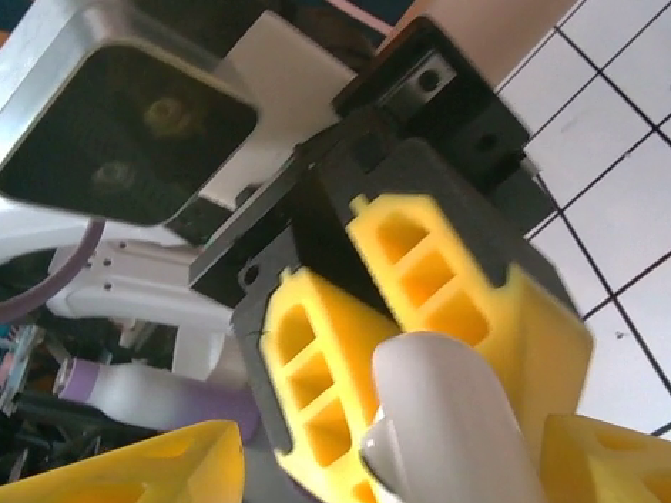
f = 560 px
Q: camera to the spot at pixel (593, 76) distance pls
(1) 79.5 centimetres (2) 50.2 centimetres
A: 2
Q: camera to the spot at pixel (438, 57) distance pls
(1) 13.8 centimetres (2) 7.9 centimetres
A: 1
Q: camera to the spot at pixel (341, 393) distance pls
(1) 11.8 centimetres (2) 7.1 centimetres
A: 1
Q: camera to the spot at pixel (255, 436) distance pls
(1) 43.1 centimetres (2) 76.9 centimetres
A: 2
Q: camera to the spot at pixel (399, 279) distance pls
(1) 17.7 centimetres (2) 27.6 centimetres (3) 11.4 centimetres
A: 3
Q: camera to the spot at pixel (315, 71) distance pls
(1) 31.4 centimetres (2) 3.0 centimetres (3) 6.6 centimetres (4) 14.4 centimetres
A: 4
